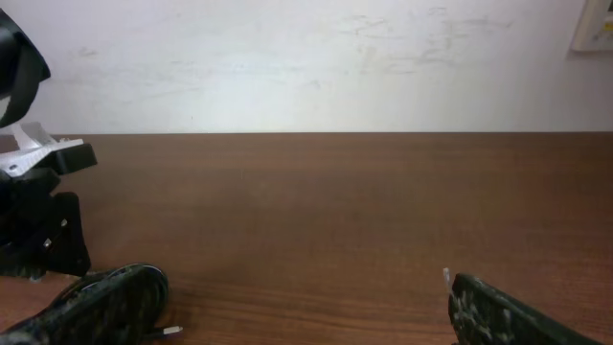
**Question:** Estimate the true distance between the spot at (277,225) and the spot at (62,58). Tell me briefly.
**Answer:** The spot at (277,225) and the spot at (62,58) sit about 59.5 cm from each other.

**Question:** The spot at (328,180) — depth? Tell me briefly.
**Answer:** From the lens, the spot at (328,180) is about 46.9 cm away.

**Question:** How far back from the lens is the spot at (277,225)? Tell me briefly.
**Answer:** The distance between the lens and the spot at (277,225) is 38.5 cm.

